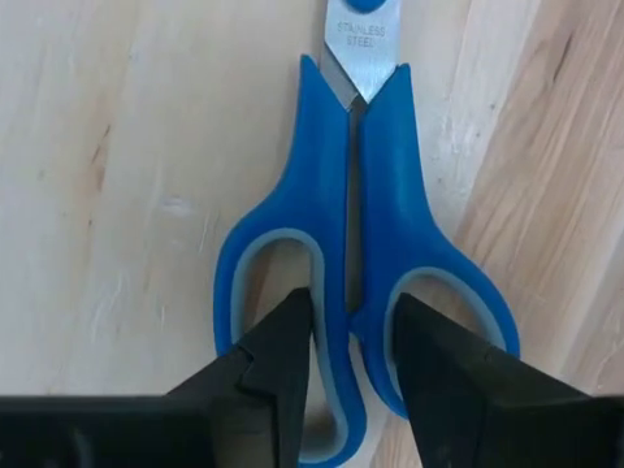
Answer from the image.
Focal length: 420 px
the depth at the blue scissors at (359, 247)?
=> About 98 millimeters from the camera.
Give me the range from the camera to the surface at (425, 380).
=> It's 78 millimeters away.
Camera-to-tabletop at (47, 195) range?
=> About 91 millimeters from the camera.
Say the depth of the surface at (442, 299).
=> Estimated at 104 millimeters.
